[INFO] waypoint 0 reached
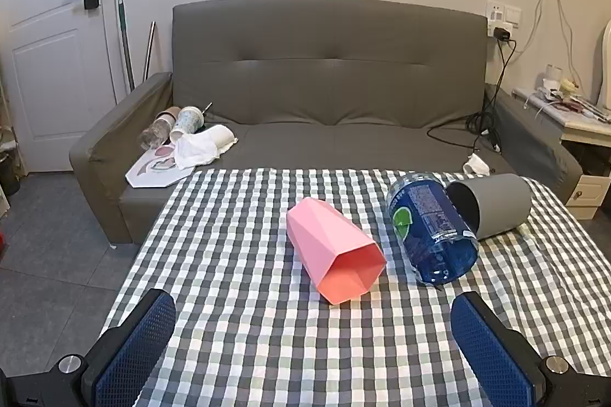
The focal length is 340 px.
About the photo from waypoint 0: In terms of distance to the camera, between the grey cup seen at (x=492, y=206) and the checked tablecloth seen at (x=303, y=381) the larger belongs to the grey cup.
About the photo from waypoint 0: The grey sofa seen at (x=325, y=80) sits 110.7 cm from the camera.
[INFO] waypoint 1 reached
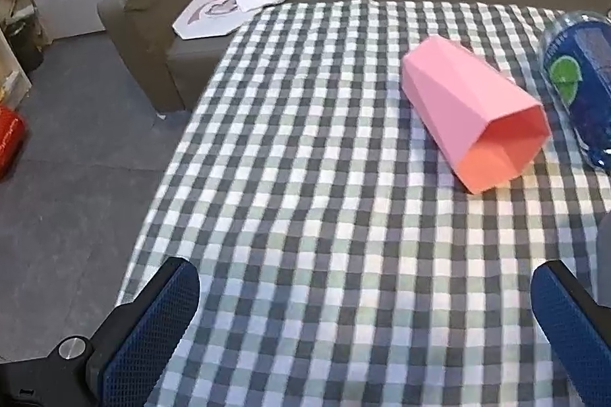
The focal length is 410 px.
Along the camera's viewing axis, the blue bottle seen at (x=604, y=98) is 21.6 cm out.
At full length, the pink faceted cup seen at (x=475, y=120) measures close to 10.9 cm.
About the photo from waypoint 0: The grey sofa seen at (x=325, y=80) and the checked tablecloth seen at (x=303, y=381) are 103.3 cm apart.
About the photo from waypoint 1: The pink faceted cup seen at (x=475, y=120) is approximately 5.9 cm in width.
